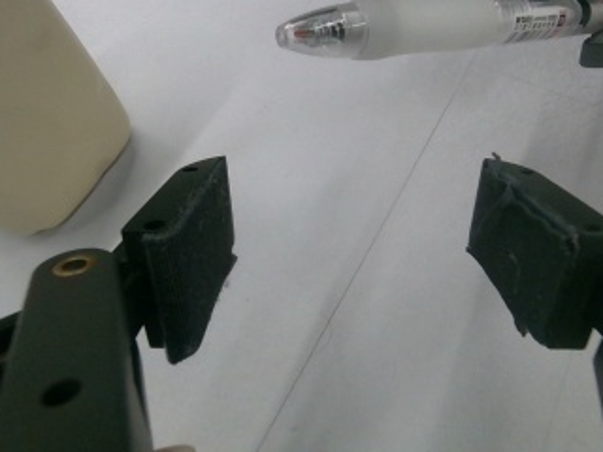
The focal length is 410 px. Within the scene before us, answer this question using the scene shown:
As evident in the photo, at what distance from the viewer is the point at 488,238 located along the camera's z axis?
0.345 feet

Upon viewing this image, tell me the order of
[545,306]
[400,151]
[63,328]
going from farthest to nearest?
[400,151] → [545,306] → [63,328]

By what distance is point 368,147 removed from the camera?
20.8 centimetres

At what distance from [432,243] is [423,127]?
6.6 cm

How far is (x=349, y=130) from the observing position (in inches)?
8.42

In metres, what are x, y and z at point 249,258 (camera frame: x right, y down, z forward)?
(-0.023, 0.015, 0.188)

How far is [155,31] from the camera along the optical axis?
26.0 cm

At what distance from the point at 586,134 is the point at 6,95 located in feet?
0.838

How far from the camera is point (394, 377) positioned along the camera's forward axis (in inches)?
6.32

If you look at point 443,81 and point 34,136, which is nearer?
point 34,136

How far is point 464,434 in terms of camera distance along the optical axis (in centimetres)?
14.9

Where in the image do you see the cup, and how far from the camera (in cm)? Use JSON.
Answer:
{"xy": [10, 104], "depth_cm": 15.2}

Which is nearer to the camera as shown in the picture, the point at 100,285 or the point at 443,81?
the point at 100,285

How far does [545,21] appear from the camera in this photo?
0.457ft

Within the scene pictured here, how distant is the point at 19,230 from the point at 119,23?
0.151m

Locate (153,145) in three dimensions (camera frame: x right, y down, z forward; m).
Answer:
(-0.078, -0.042, 0.221)

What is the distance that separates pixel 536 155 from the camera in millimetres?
197

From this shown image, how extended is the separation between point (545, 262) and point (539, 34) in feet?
0.342
